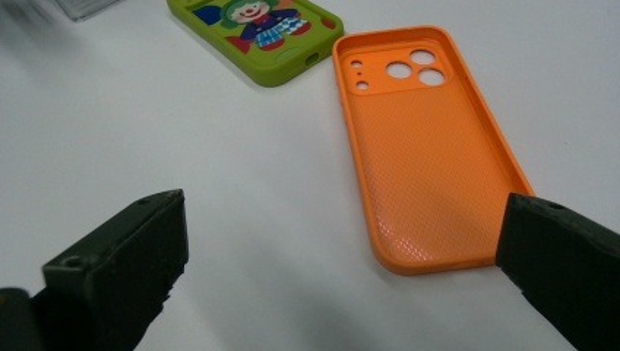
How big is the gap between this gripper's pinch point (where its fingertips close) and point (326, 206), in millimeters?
44

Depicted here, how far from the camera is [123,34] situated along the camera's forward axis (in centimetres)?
25.8

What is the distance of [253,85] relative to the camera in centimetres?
20.9

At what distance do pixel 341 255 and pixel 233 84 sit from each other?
13.6 centimetres

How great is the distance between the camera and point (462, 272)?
0.434 feet

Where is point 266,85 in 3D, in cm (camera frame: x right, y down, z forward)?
(-2.8, -5.8, 20.5)

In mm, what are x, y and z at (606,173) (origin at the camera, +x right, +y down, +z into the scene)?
(142, -1, 151)

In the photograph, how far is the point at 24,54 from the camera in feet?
0.838

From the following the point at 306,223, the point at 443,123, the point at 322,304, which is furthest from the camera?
the point at 443,123

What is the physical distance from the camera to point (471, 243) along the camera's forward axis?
0.453 feet

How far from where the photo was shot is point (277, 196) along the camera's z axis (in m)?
0.161

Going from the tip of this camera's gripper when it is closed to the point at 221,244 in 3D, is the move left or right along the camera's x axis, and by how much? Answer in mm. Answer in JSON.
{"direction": "left", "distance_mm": 51}

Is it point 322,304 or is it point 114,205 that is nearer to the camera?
point 322,304

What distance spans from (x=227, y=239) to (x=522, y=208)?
11.9 cm

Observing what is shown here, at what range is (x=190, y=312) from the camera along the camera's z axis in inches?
5.29

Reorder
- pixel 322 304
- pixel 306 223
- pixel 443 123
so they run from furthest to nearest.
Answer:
pixel 443 123 > pixel 306 223 > pixel 322 304

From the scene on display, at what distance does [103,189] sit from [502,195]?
8.13 inches

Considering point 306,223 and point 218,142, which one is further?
point 218,142

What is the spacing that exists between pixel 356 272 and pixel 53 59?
0.283 m

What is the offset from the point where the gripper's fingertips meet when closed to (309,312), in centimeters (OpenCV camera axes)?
(-0.9, 5.0, 1.8)

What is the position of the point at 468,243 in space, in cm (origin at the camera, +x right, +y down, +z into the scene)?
(6.9, 3.0, 13.8)

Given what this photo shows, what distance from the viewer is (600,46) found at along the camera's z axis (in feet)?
0.650

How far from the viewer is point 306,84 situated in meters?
0.205

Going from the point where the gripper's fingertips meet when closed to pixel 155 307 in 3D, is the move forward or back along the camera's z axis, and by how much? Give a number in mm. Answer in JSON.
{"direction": "back", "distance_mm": 41}

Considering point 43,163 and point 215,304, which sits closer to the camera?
point 215,304

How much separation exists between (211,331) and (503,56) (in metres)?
0.228

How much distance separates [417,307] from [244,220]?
0.086 meters
